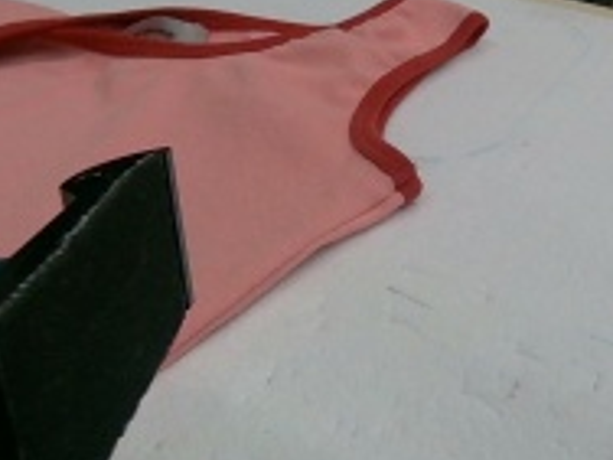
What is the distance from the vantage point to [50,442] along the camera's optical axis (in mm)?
71

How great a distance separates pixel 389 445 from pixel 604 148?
15.9cm

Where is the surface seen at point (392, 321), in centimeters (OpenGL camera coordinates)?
(2.3, -2.4, -18.6)

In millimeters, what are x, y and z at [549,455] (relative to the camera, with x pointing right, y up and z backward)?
(52, -49, -149)

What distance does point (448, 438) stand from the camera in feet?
0.508

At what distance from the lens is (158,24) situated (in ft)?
1.065

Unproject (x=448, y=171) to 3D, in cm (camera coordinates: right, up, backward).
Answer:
(5.0, 2.1, -24.5)

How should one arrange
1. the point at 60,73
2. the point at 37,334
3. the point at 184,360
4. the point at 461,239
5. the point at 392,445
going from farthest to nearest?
1. the point at 60,73
2. the point at 461,239
3. the point at 184,360
4. the point at 392,445
5. the point at 37,334

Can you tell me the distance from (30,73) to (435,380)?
0.221m

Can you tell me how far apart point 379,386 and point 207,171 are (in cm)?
10.1

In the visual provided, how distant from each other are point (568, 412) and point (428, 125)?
142 mm

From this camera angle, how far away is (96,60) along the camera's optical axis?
31.1cm

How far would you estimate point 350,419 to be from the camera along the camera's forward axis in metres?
0.161

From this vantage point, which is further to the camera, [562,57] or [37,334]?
[562,57]

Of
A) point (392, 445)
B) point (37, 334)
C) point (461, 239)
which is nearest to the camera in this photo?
point (37, 334)

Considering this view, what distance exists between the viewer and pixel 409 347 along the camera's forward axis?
0.178 meters

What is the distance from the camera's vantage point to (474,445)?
153mm

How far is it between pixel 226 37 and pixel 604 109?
0.556 feet

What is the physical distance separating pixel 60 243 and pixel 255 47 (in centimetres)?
24.6

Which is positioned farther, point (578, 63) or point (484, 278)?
point (578, 63)

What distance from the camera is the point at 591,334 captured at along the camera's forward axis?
0.177 metres

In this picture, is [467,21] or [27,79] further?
[467,21]

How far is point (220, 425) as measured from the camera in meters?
0.162
